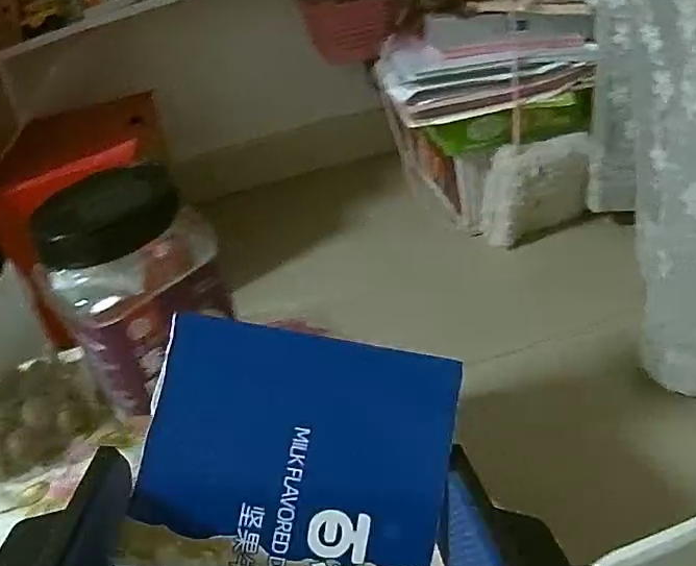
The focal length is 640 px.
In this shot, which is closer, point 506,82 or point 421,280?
point 506,82

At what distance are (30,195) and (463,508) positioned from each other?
87.4cm

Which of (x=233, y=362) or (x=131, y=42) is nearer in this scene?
(x=233, y=362)

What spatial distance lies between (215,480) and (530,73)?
0.856 meters

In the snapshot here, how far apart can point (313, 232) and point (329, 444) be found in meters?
1.011

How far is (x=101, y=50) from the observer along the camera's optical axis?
1059 mm

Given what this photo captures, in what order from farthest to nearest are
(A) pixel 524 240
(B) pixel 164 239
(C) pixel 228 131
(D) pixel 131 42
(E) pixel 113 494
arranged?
(C) pixel 228 131, (D) pixel 131 42, (A) pixel 524 240, (B) pixel 164 239, (E) pixel 113 494

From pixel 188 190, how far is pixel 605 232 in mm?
791

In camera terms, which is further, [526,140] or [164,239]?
[526,140]

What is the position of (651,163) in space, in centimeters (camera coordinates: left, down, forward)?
(-37.9, -14.9, 72.6)

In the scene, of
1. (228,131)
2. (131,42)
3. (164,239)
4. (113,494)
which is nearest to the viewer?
(113,494)

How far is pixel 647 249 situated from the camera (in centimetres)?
77.5

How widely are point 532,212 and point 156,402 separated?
89.1 centimetres

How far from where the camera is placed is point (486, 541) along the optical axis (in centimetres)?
8.8

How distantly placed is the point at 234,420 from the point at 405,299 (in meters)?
0.819

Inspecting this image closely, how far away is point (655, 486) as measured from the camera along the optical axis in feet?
1.909

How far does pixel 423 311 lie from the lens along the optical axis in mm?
888

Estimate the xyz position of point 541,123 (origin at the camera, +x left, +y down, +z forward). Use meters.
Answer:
(-0.278, -0.226, 0.870)

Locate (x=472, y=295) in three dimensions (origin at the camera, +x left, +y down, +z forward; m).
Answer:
(-0.175, 0.017, 0.894)

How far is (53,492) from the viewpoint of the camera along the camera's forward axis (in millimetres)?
376

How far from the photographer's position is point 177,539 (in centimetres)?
9.6

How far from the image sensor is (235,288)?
102.2 cm

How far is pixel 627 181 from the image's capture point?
889 millimetres
